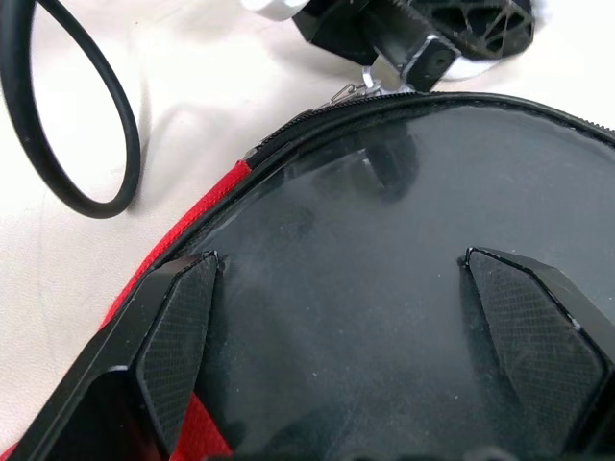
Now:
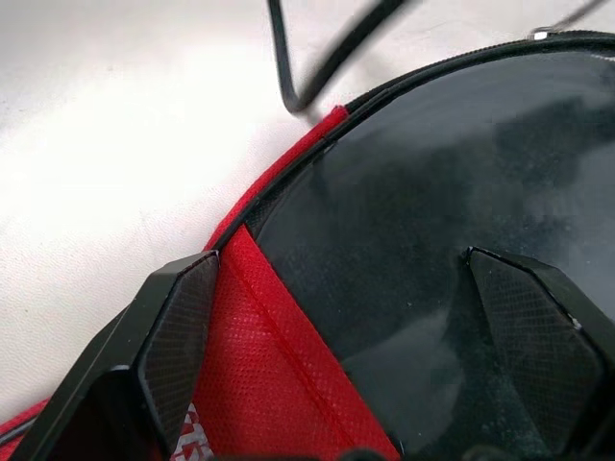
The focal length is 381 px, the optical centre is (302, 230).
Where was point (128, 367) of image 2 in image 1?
on the gripper
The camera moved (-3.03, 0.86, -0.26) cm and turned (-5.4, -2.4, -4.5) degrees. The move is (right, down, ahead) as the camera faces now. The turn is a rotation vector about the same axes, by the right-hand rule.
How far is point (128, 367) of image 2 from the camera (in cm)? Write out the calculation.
In image 1: it moves with the camera, so can't triangulate
Depth ≈ 5.9 cm
